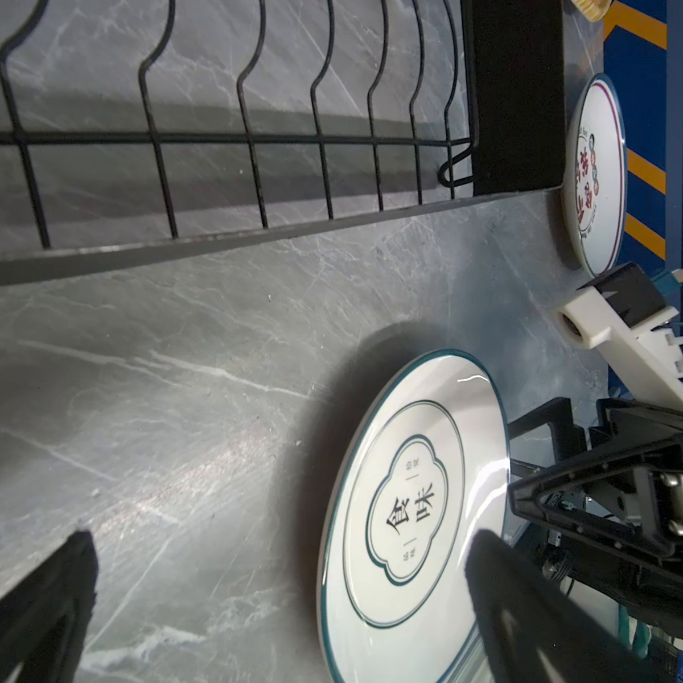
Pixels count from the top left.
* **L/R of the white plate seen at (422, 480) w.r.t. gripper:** right
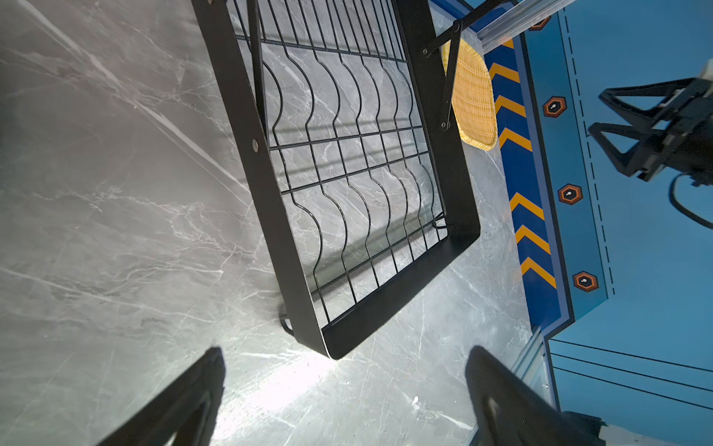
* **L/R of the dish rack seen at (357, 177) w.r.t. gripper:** right
